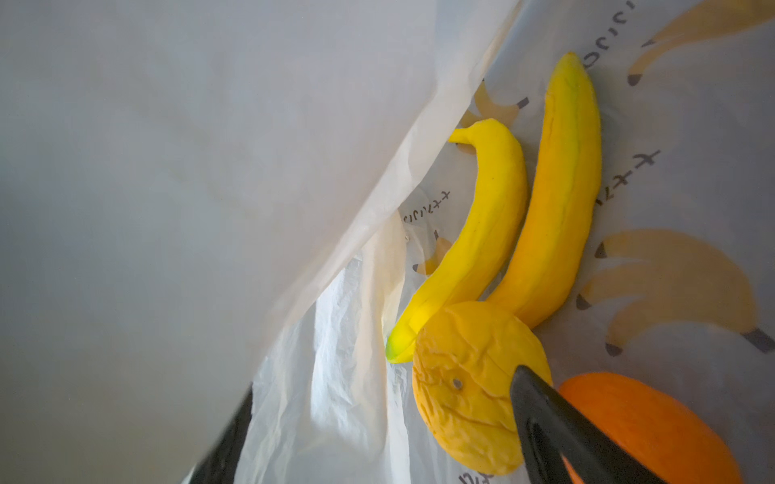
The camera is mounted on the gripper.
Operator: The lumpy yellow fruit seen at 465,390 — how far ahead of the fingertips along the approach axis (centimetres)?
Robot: about 1.3 centimeters
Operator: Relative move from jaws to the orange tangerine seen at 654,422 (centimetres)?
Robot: right: 9.9 centimeters / down: 1.4 centimeters / back: 0.2 centimeters
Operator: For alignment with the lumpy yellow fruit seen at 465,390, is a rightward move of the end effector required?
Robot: yes
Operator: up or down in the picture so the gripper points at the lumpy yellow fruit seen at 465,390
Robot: down
